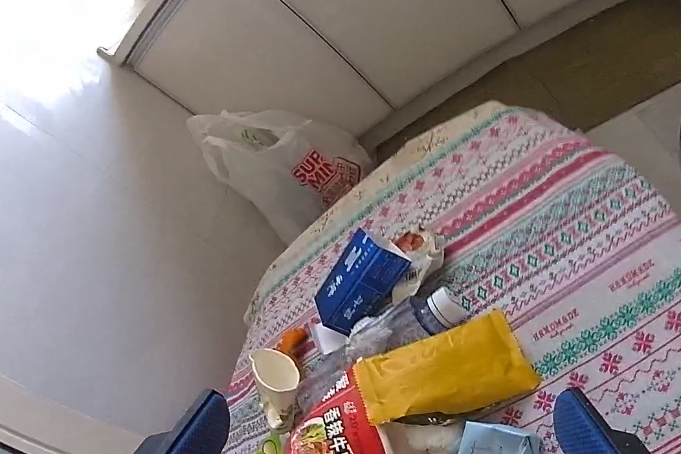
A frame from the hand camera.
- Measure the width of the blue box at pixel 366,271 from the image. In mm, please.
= 62
